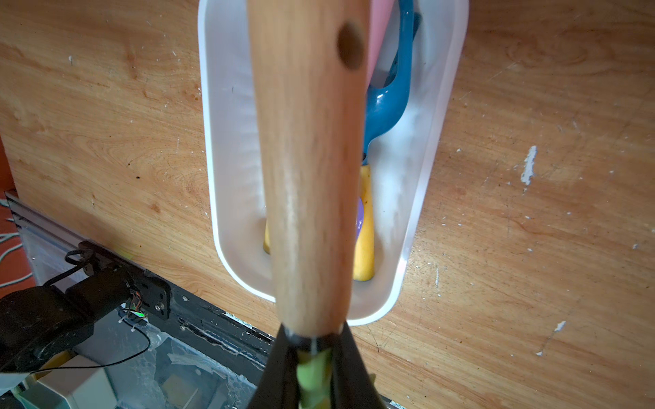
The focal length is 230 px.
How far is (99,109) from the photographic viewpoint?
30.2 centimetres

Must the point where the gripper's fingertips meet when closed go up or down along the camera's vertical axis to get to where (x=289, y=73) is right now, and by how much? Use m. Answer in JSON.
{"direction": "up", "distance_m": 0.074}

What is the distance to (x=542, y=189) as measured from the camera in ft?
0.580

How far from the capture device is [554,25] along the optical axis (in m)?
0.149

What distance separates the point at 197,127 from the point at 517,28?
296mm

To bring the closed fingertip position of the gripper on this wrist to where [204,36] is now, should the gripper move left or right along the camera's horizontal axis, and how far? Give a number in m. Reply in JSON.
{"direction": "left", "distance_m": 0.080}

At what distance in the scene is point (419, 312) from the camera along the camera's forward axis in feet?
0.794

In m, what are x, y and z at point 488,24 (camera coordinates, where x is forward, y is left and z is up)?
(0.159, -0.116, 0.113)

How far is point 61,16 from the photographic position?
27.5 centimetres

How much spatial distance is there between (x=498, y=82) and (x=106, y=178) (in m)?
0.481

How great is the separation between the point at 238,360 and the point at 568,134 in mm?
470

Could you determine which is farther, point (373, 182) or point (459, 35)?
point (373, 182)

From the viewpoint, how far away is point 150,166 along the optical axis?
303 millimetres

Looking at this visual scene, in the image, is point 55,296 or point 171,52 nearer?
point 171,52

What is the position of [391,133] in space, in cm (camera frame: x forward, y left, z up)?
(19.7, -6.1, 5.3)

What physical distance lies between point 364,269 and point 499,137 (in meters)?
0.147

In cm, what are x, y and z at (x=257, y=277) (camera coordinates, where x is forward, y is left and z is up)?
(22.4, 6.2, -7.1)

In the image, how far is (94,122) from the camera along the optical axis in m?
0.312

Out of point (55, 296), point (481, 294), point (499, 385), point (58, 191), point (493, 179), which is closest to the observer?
point (493, 179)

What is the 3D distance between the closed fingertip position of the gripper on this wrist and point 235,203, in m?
0.157

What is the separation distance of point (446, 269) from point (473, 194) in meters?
0.072

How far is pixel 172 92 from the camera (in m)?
0.258

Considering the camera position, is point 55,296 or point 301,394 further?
point 55,296

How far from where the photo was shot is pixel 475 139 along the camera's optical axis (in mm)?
181

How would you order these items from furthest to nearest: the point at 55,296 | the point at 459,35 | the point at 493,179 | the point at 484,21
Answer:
1. the point at 55,296
2. the point at 493,179
3. the point at 484,21
4. the point at 459,35

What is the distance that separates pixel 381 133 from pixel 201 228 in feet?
0.850

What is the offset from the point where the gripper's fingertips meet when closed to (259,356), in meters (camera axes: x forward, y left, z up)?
(0.258, 0.095, -0.175)
